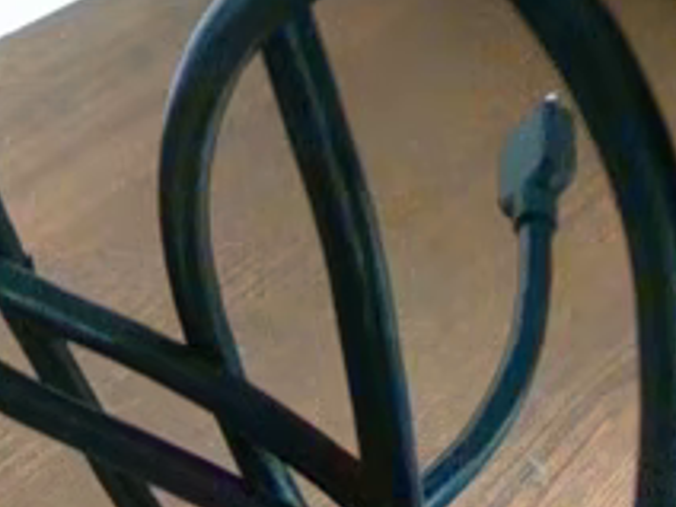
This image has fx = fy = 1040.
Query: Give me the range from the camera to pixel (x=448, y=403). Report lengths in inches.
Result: Close to 20.5 in.
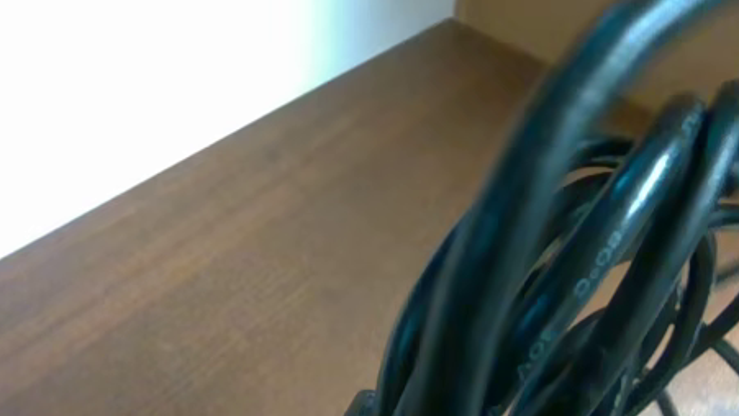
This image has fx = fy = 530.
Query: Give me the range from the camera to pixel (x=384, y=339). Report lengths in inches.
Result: Close to 19.4 in.
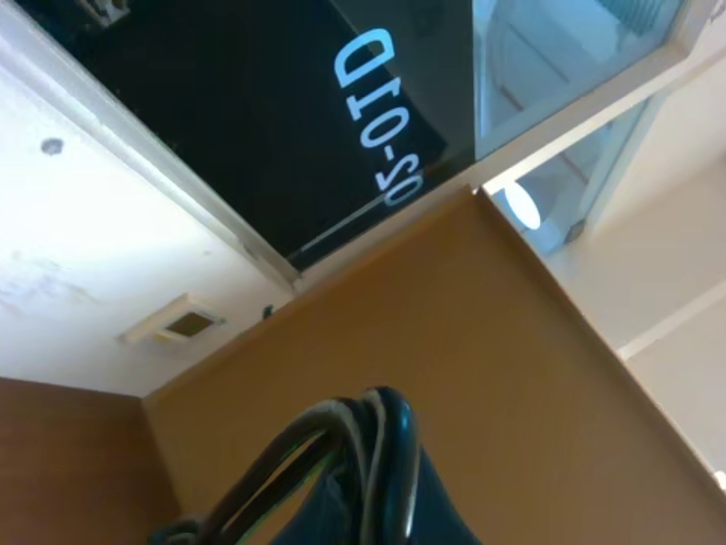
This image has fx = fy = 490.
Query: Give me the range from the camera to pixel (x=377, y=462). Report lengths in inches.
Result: Close to 2.9 in.
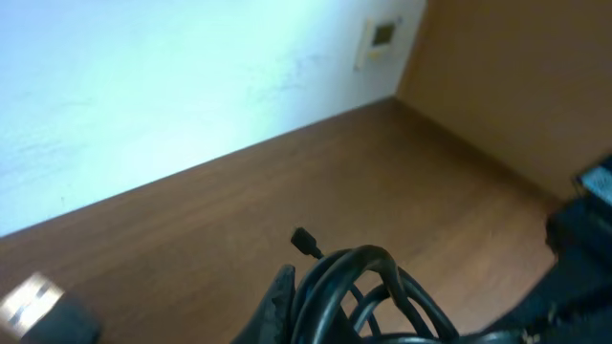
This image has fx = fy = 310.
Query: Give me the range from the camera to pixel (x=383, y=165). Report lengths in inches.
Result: Close to 29.6 in.
